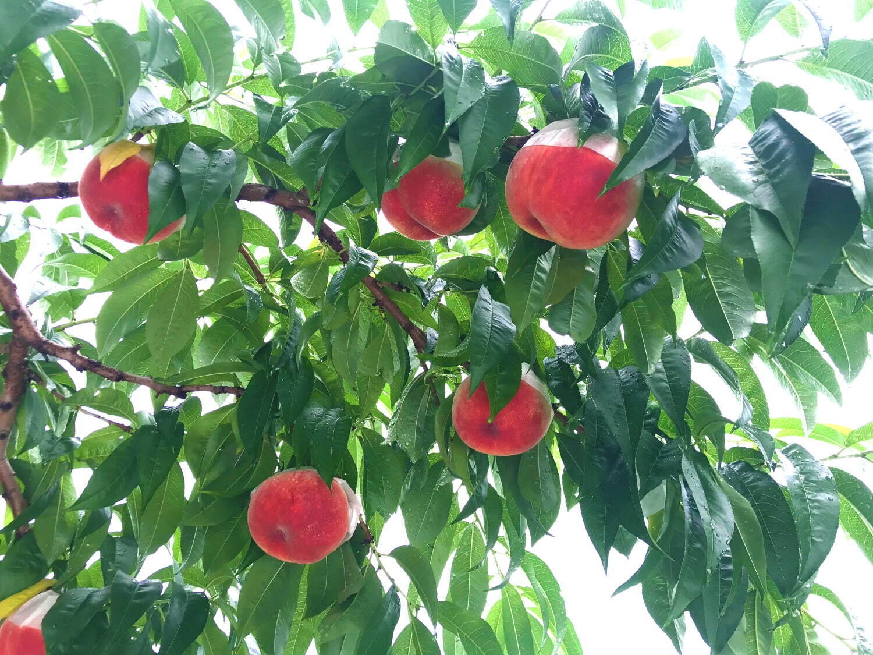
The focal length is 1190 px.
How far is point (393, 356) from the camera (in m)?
0.994
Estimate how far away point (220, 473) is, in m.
0.963
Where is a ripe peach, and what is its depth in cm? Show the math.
Pixel: (570, 188)
Edge pixels: (516, 155), (630, 223)
Span in the image = sqrt((630 - 516)^2 + (223 - 155)^2) = 133 px
Real span ≈ 8.5 cm
Depth = focal length * real span / span in the image = 1190 * 8.5 / 133 = 76.1 cm
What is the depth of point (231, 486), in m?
0.959
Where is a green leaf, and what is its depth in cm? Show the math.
Pixel: (806, 251)
Edge pixels: (767, 326), (839, 186)
Span in the image = sqrt((839 - 767)^2 + (326 - 186)^2) = 157 px
Real span ≈ 8.3 cm
Depth = focal length * real span / span in the image = 1190 * 8.3 / 157 = 62.9 cm
